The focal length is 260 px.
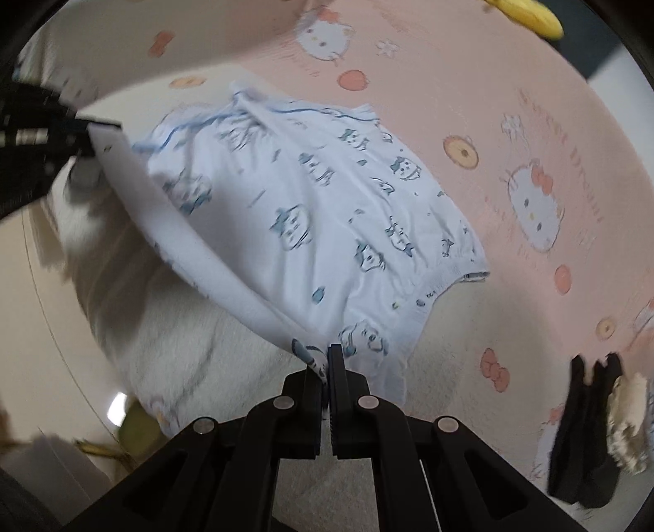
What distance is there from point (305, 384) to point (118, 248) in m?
0.178

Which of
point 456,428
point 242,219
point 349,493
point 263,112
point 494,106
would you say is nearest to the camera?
point 456,428

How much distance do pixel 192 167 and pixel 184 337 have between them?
15.4 centimetres

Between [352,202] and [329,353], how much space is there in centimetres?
17.2

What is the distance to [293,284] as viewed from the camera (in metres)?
0.191

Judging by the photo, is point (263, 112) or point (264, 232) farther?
point (263, 112)

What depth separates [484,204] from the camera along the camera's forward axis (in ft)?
1.274

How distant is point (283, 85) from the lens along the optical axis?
15.18 inches

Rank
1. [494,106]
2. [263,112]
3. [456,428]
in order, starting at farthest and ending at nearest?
[494,106] > [263,112] > [456,428]

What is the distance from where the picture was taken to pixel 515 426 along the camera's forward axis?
0.200 m

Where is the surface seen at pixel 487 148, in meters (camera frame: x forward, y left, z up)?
(0.400, -0.319, 0.240)

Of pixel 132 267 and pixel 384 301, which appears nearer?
pixel 132 267

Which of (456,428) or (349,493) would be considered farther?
(349,493)

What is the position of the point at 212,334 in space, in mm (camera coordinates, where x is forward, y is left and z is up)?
(157, 78, -46)

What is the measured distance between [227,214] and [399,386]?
19.7cm

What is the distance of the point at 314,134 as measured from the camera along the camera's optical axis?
30.0cm

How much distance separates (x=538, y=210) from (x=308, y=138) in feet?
1.643

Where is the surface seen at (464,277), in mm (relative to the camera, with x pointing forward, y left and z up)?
(273, -163, -12)

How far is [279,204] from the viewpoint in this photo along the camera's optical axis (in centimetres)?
22.1

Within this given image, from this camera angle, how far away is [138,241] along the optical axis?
162 mm

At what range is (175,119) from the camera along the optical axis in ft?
0.787

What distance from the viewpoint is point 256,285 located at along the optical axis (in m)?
0.180

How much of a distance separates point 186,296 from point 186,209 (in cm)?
7.4
